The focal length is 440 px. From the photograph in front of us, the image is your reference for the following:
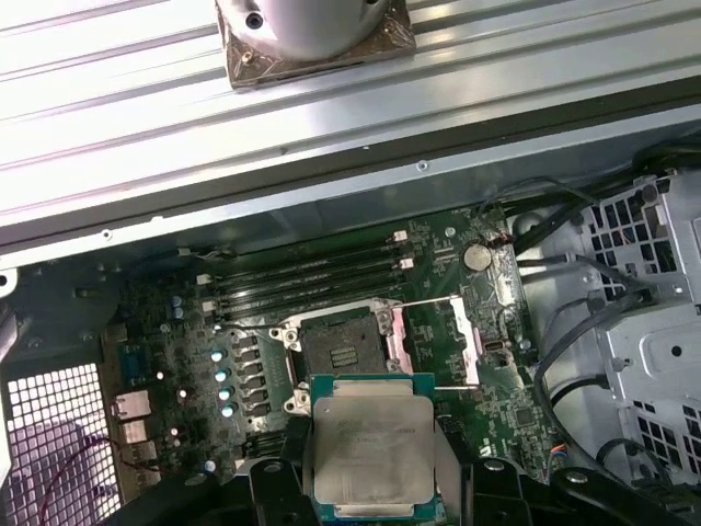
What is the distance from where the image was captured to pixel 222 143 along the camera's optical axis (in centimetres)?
36.7

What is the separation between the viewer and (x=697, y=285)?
0.246 meters

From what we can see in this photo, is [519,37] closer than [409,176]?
No

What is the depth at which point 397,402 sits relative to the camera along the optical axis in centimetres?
15.5

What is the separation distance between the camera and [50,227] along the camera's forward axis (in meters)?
0.186

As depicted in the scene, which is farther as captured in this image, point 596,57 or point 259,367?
point 596,57

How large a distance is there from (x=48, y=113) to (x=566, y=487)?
44.6 centimetres

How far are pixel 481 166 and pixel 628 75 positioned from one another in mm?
270

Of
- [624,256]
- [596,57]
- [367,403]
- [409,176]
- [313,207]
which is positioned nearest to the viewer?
[367,403]

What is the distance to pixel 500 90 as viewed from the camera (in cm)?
36.0

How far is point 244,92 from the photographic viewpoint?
370 millimetres

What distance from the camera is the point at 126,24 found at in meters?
0.376

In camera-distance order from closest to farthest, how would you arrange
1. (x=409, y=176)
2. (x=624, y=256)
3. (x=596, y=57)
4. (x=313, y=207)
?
(x=409, y=176) < (x=313, y=207) < (x=624, y=256) < (x=596, y=57)

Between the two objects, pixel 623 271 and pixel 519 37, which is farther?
pixel 519 37

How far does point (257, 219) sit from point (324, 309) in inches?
3.99

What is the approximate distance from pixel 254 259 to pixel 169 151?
127 mm

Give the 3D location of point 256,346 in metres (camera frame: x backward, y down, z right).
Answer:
(-0.327, 0.059, -0.068)

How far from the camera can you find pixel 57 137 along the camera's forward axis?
1.202ft

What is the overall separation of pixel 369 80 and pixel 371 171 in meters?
0.217

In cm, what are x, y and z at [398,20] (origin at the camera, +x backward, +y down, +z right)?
(-35.8, -20.6, 4.2)

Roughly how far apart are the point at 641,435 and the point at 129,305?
399mm

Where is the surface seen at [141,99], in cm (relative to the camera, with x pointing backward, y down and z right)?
(-37.2, -14.6, -17.8)

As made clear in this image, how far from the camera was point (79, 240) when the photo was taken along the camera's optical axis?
0.604 ft
